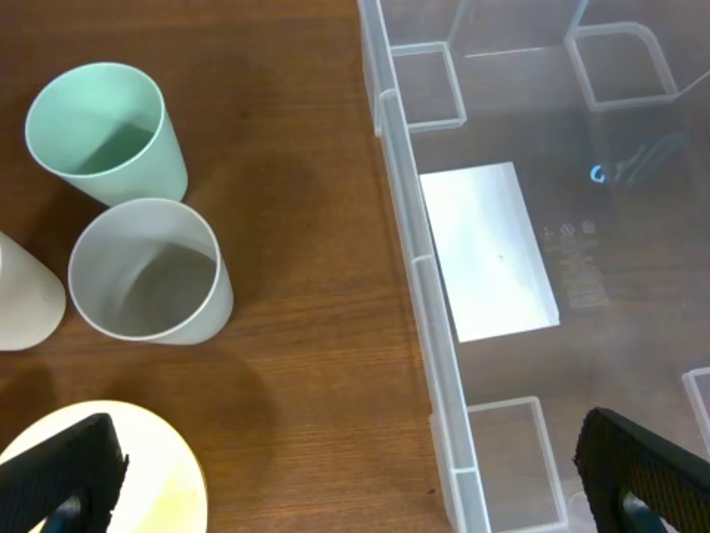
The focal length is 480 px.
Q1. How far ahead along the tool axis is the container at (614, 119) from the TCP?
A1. 31.7 cm

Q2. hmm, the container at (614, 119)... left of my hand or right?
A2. right

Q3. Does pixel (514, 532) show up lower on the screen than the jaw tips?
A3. yes

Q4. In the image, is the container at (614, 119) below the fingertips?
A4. no

